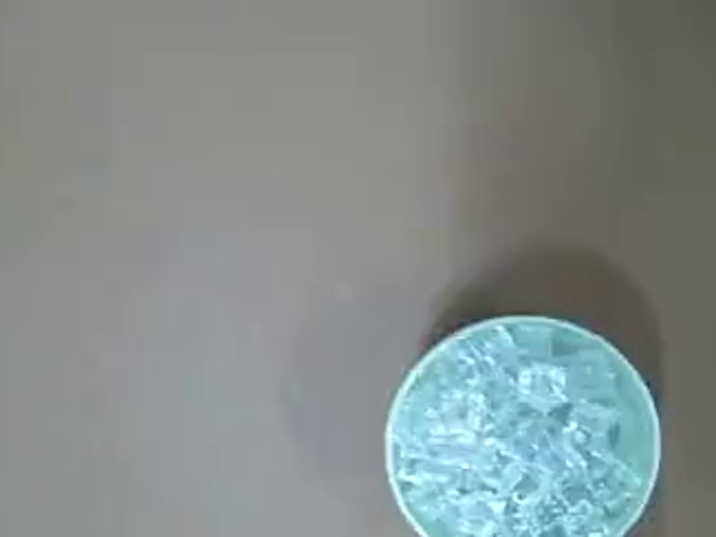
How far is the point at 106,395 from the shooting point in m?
0.481

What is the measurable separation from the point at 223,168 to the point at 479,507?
0.718 ft

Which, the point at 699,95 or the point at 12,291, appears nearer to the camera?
the point at 699,95

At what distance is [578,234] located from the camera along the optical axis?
44.5cm

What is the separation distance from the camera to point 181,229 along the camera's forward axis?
1.535 feet

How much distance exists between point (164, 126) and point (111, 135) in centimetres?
2.8

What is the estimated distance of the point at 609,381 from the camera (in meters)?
0.407

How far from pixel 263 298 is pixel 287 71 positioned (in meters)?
0.118

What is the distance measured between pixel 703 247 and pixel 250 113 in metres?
0.248

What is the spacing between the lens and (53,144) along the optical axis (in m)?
0.470

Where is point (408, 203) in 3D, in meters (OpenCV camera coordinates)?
(0.027, -0.033, 0.453)

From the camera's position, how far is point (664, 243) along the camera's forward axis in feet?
1.447

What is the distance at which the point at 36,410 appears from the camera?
48.6cm

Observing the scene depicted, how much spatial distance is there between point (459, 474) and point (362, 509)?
0.259 ft

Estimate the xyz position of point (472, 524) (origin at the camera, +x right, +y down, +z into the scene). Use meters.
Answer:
(0.057, 0.129, 0.416)

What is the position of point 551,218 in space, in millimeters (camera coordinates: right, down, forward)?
(102, -26, 446)

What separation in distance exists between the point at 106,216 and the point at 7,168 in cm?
5.6

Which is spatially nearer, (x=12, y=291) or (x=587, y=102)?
(x=587, y=102)

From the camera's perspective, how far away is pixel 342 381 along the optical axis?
1.530 ft

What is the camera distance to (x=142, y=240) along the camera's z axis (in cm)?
47.1
